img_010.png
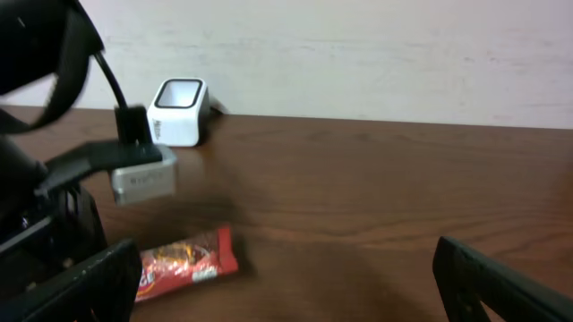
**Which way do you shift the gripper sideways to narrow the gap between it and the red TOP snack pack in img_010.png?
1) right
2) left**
2

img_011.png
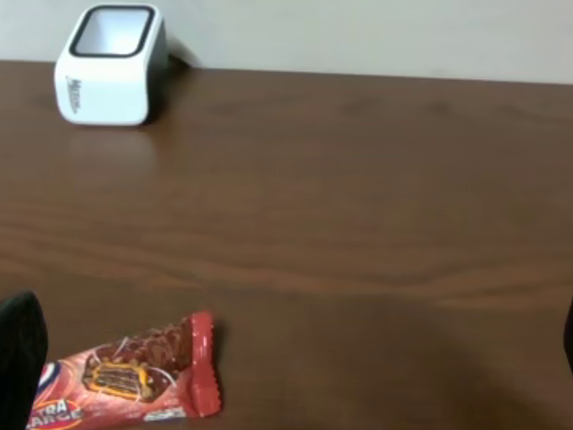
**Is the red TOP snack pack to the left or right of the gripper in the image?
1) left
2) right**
1

